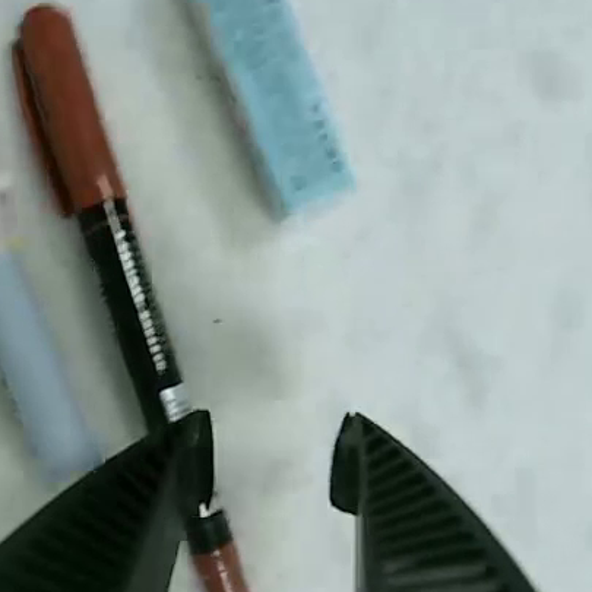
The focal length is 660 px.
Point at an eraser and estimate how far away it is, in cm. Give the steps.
Position in the image: (244, 16)
Edges: (231, 100), (311, 68)
Apparent span = sqrt((311 - 231)**2 + (100 - 68)**2) = 86 px
Physical span ~ 1.8 cm
Depth = focal length * physical span / apparent span = 660 * 1.8 / 86 = 13.8 cm
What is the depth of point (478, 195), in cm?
15.8
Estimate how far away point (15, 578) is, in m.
0.087
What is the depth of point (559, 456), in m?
0.164
